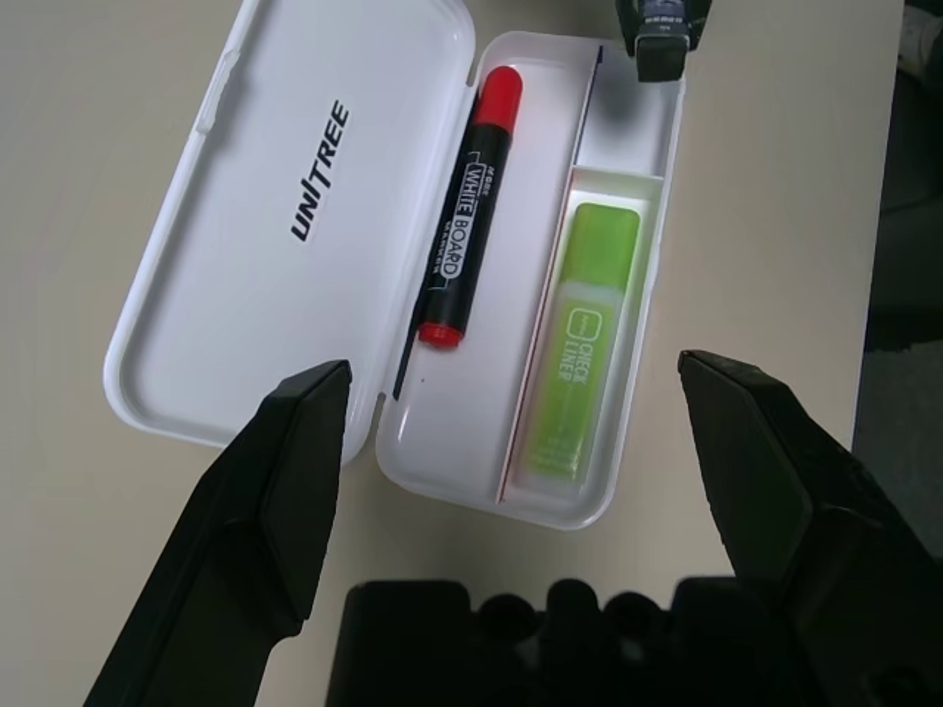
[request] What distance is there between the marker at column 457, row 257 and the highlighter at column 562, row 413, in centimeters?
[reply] About 7.1 centimeters
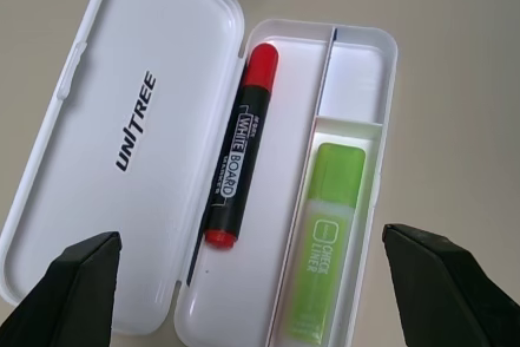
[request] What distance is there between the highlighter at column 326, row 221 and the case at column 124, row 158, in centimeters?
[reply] About 10.5 centimeters
